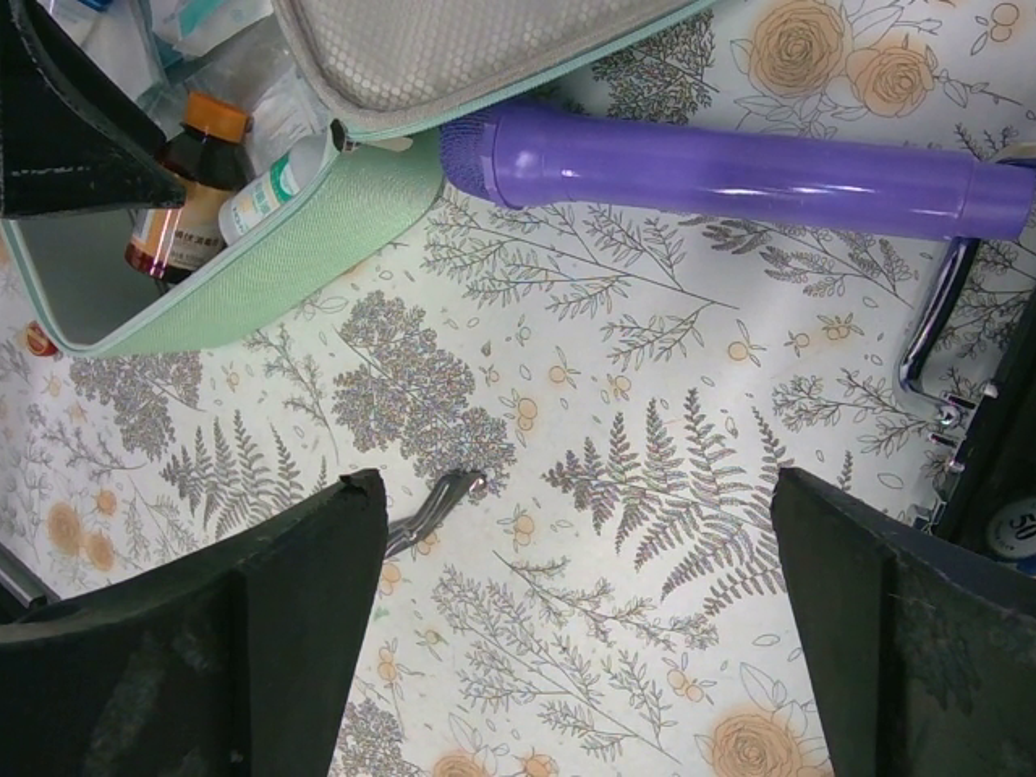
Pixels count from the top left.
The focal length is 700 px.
Input: Quick one: is the purple tube under 0.8 inches wide?
Output: nope
Input: Whats the length of the purple tube
Output: around 8.9 inches
Input: Out of the purple tube and the orange cap at (216, 117), which is closer in?
Output: the purple tube
Input: Find the distance between the orange cap at (216, 117) and the purple tube at (549, 154).
Output: around 8.2 inches
